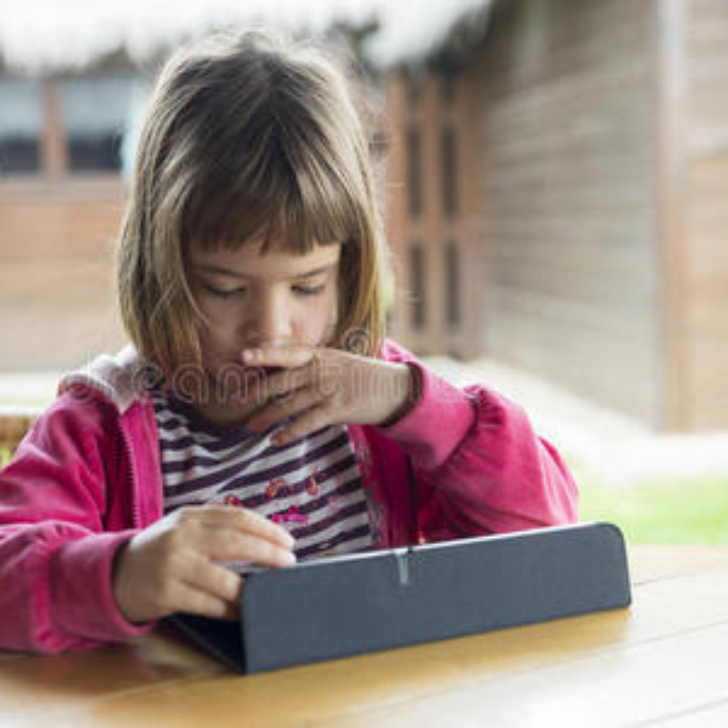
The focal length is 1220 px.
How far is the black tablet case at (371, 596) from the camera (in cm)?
101.3
